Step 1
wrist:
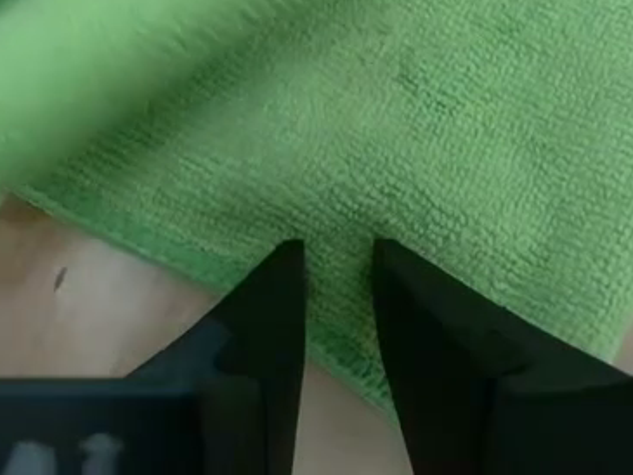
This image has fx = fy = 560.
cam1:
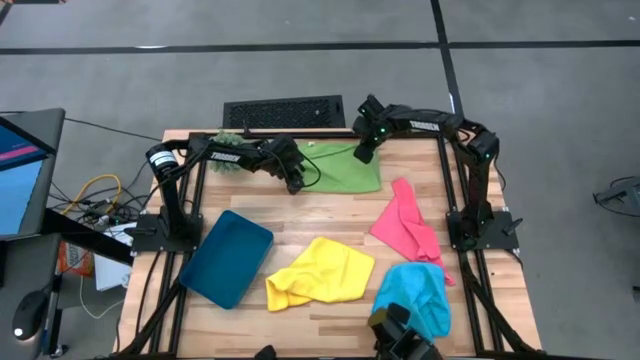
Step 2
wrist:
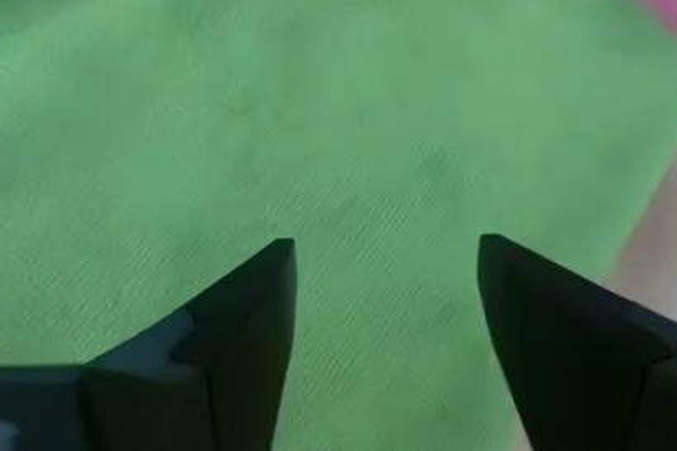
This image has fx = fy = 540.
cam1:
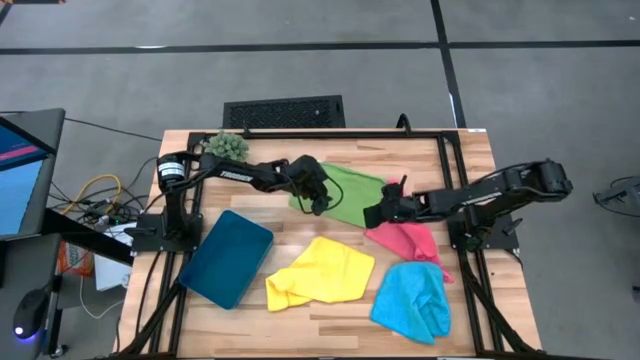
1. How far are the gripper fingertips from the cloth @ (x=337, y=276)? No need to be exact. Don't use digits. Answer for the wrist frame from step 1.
one centimetre
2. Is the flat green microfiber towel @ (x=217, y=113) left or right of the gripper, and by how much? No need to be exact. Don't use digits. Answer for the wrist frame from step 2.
left by four centimetres
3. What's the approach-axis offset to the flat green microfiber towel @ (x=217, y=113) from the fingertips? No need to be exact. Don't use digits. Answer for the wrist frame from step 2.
five centimetres
